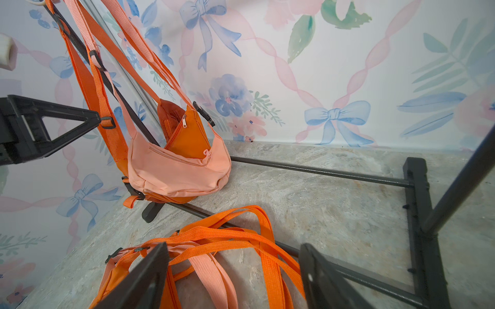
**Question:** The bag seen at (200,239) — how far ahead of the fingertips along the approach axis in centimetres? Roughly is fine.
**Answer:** 17

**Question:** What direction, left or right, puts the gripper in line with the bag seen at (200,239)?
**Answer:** left

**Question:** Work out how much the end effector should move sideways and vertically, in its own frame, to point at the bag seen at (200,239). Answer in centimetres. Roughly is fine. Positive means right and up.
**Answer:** -7, -20

